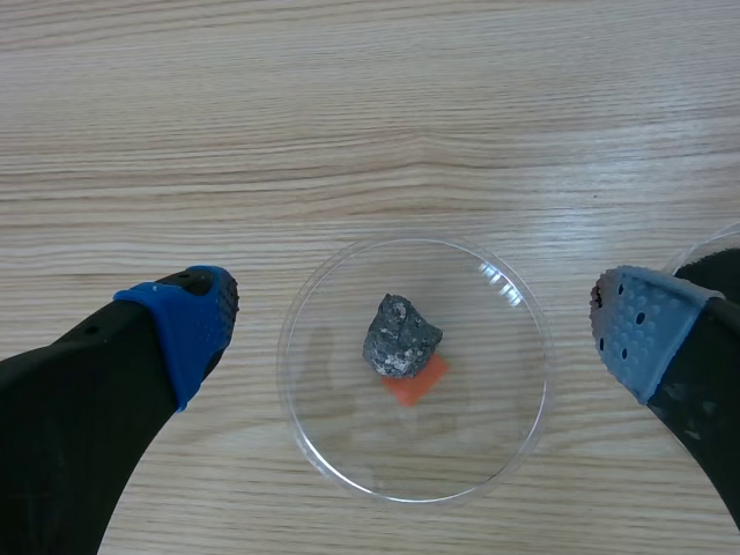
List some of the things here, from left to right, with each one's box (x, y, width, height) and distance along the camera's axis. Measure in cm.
- clear petri dish: [278, 234, 275, 271], 15.6 cm
- dark gray rock: [363, 295, 80, 83], 15.6 cm
- orange square piece: [380, 354, 69, 53], 16.2 cm
- clear petri dish: [664, 223, 76, 52], 15.8 cm

